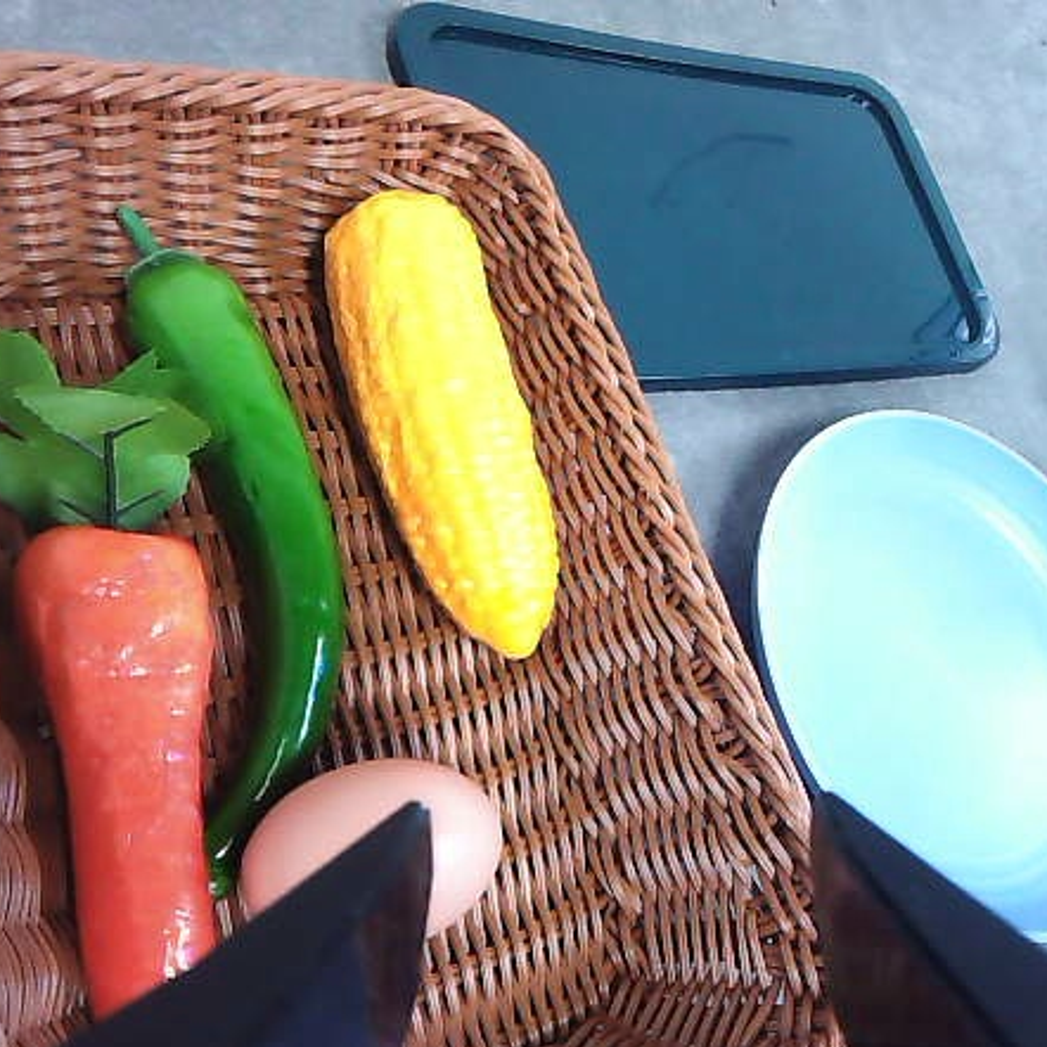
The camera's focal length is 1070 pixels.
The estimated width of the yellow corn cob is 44 mm.
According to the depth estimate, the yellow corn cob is 288 mm from the camera.
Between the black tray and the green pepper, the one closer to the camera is the green pepper.
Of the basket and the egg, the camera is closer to the egg.
